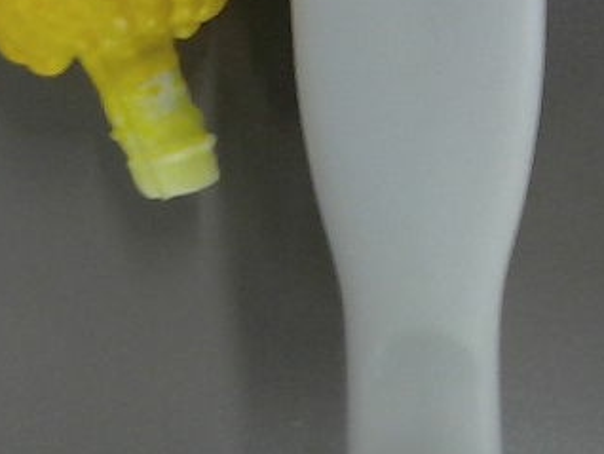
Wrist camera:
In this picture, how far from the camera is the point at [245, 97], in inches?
7.7
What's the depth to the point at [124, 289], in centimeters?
21.0
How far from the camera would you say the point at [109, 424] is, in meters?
0.220
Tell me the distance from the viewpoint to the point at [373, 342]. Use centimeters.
12.9
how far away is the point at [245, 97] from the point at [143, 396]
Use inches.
3.0
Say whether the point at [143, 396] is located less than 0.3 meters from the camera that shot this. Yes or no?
yes
